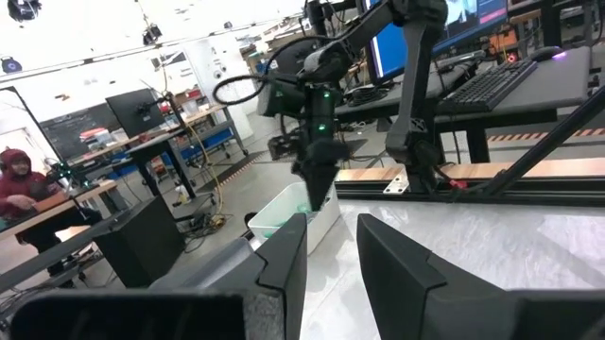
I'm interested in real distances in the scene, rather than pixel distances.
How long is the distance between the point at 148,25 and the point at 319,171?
219.35 inches

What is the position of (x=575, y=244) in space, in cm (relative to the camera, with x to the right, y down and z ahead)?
(37.5, 10.0, 42.1)

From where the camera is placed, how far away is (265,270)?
0.212ft

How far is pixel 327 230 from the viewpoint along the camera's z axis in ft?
2.224

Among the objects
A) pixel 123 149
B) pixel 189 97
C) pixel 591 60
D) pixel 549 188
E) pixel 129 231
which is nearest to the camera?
pixel 549 188

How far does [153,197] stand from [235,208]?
902 millimetres

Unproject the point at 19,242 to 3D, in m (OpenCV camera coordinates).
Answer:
(-2.451, 0.598, 2.600)

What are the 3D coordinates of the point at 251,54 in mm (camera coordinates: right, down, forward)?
(-1064, -2361, 6093)

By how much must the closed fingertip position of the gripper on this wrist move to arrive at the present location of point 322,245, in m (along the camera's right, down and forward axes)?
(0.027, 0.133, 0.531)

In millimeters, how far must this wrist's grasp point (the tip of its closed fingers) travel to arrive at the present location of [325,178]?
384

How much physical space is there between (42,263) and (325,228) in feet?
8.997

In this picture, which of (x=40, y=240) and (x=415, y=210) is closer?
(x=415, y=210)

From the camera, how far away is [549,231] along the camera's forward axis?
45.7cm

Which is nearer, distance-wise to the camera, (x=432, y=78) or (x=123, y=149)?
(x=432, y=78)

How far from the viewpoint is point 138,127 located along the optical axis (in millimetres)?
3077

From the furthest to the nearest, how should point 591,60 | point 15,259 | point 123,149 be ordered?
point 123,149 → point 15,259 → point 591,60

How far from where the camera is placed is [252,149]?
222.30 inches

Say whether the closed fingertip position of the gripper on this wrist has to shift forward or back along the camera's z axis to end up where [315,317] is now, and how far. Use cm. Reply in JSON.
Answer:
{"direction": "forward", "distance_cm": 35.5}

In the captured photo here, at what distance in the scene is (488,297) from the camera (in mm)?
42

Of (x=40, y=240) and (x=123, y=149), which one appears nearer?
(x=40, y=240)

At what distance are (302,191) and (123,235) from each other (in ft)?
6.735

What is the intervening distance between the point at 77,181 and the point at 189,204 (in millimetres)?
1132

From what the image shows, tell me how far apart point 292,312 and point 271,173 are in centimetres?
412.8

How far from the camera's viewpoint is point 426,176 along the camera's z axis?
0.638 m

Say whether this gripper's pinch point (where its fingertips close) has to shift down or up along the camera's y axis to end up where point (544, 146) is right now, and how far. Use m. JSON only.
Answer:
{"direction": "up", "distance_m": 0.059}

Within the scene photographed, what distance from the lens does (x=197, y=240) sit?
3.009 metres

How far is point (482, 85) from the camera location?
39.02 inches
